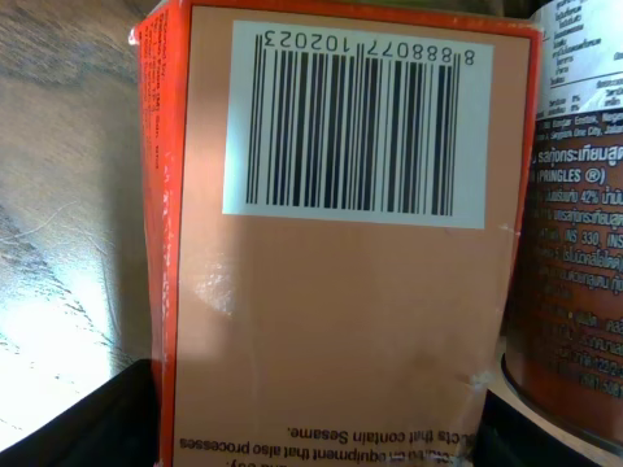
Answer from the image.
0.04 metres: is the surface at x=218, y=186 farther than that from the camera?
yep
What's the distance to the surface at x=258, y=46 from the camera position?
around 6.3 centimetres
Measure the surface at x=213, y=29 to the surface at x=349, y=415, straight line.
around 6.4 centimetres
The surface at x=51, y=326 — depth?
around 9.9 centimetres
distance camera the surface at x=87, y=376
around 10.2 centimetres
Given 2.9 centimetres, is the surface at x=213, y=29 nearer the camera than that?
nope
